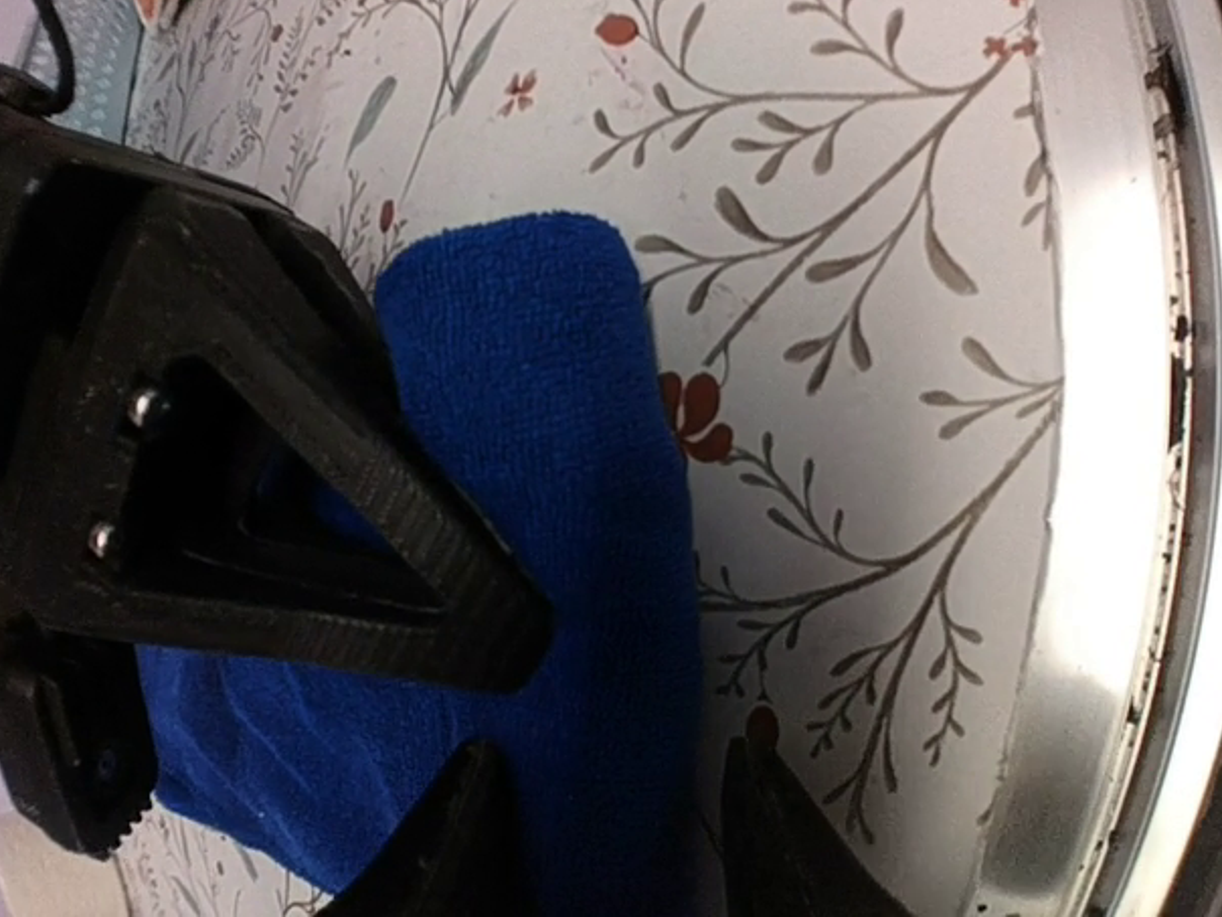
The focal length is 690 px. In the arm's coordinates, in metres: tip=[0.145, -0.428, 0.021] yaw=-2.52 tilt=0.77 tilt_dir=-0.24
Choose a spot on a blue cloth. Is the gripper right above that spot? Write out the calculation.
Blue cloth: at (512, 320)
Where the gripper would land: (614, 770)
Gap right in the picture ~ -0.003 m
Gap up in the picture ~ 0.063 m
Picture right, in the arm's axes = (cos(yaw), sin(yaw)) = (cos(-2.52), sin(-2.52)) = (-0.813, -0.582)
Picture up, in the arm's axes = (-sin(yaw), cos(yaw)) = (0.582, -0.813)
Move = gap right * picture right + gap up * picture up = -0.003 * (-0.813, -0.582) + 0.063 * (0.582, -0.813) = (0.039, -0.049) m
New position = tip + move = (0.145, -0.428) + (0.039, -0.049) = (0.184, -0.477) m
Distance to move = sqrt(0.039**2 + (-0.049)**2) = 0.063 m
Lined up (within 0.02 m)? 0.063 >= 0.02, so no
